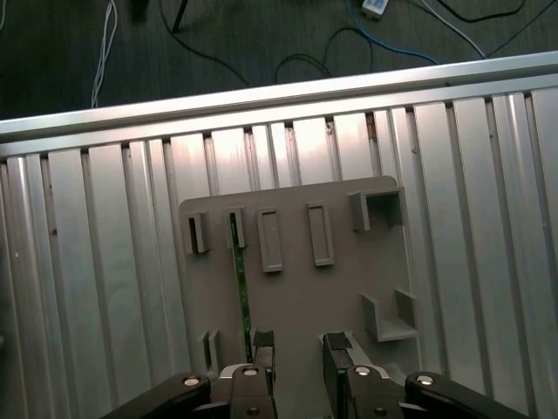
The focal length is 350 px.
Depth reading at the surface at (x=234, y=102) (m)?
around 0.332 meters
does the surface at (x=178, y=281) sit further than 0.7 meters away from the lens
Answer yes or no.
no
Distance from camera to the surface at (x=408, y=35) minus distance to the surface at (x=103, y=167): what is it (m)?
around 0.871 meters
